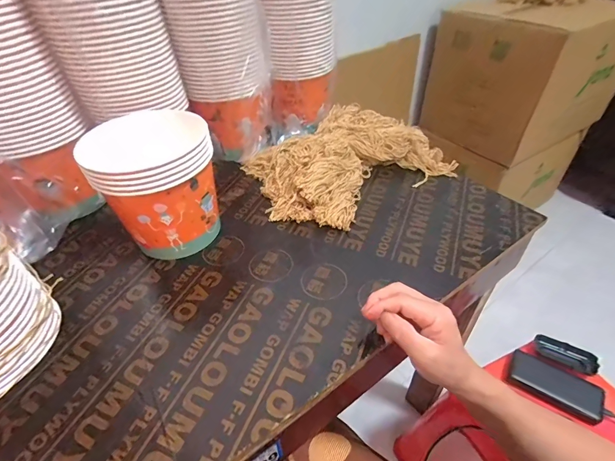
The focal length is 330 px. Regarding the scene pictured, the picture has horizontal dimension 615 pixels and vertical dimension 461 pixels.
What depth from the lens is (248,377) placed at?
1.199ft

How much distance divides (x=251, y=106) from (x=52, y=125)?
309 millimetres

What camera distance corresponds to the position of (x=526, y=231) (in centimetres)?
51.8

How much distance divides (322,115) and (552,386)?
2.324ft

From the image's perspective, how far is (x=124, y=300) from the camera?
1.476 feet

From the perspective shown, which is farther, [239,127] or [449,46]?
[449,46]

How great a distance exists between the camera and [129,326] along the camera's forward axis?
1.376 ft

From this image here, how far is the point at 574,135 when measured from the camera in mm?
1524

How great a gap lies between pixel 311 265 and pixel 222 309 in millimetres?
137

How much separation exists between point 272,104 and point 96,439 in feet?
2.002

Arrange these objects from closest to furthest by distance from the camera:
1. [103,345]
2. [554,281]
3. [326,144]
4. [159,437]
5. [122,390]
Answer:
[159,437] → [122,390] → [103,345] → [326,144] → [554,281]

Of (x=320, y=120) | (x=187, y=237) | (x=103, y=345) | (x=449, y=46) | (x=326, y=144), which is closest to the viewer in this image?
(x=103, y=345)

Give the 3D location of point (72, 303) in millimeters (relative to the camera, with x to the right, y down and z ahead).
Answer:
(-316, 99, 448)

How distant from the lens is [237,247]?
521 mm

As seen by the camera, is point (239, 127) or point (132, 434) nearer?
point (132, 434)

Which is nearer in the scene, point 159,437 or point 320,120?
point 159,437

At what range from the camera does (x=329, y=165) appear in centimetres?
56.6

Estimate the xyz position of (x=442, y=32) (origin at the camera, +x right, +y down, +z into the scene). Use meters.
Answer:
(0.435, -0.639, 1.088)

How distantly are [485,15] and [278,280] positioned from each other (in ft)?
3.556

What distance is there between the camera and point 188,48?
53.9cm

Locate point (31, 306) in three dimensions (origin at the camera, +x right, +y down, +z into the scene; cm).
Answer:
(-32.0, 8.9, 38.6)

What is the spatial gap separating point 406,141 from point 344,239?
0.257 metres

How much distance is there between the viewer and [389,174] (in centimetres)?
63.9
